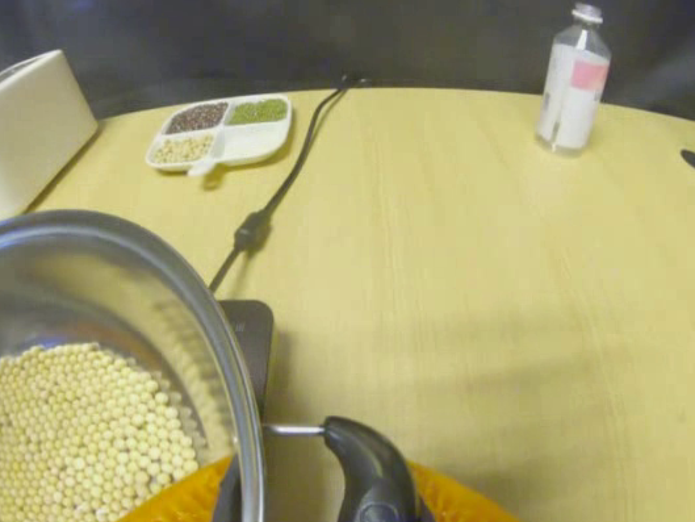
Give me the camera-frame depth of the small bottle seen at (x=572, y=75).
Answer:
34.6 centimeters
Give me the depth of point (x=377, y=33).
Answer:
49.2 centimeters
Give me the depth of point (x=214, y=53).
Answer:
50.8 centimeters
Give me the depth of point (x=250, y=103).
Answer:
49.3 centimeters
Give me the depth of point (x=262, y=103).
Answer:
48.9 centimeters
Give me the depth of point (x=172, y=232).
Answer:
35.2 centimeters
